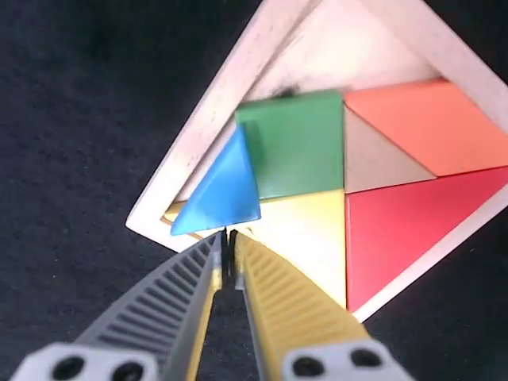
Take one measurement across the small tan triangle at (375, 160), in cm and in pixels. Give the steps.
True size ~ 2.3 cm
Edge pixels: (351, 192), (390, 142)
Apparent size = sqrt((390 - 351)**2 + (192 - 142)**2) = 63 px
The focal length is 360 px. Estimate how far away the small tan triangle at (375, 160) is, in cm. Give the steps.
Depth = focal length * true size / apparent size = 360 * 2.3 / 63 = 13.1 cm
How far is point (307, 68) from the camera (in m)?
0.12
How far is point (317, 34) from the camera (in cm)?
11.2
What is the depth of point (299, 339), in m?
0.08
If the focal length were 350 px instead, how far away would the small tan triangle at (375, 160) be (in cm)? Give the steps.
Depth = focal length * true size / apparent size = 350 * 2.3 / 63 = 12.8 cm
